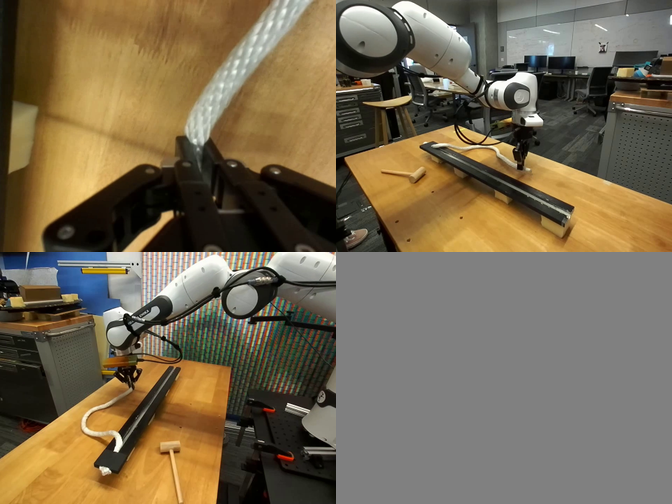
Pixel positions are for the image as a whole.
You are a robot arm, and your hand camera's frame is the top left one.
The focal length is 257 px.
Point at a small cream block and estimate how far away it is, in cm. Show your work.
Position in the image: (21, 138)
Edge pixels: (21, 169), (25, 103)
Span in pixels = √((25 − 21)² + (169 − 103)²) = 66 px
True span ≈ 5.3 cm
Depth = focal length × true span / span in pixels = 257 × 5.3 / 66 = 20.6 cm
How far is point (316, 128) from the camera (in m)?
0.170
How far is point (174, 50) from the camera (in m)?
0.165
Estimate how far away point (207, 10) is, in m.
0.154
